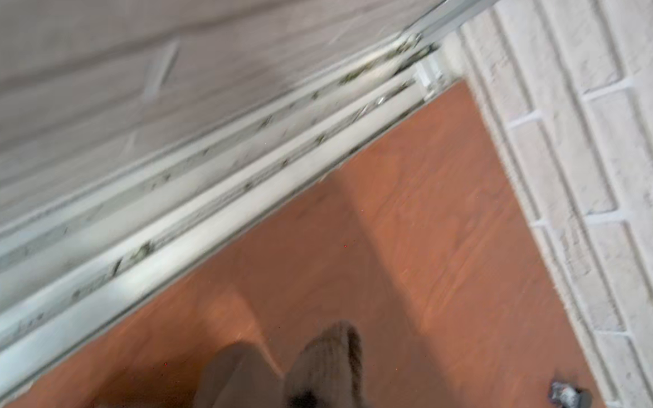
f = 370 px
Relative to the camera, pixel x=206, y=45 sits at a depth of 16 cm.
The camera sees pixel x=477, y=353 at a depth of 43 cm.
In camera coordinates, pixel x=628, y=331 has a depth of 52 cm.
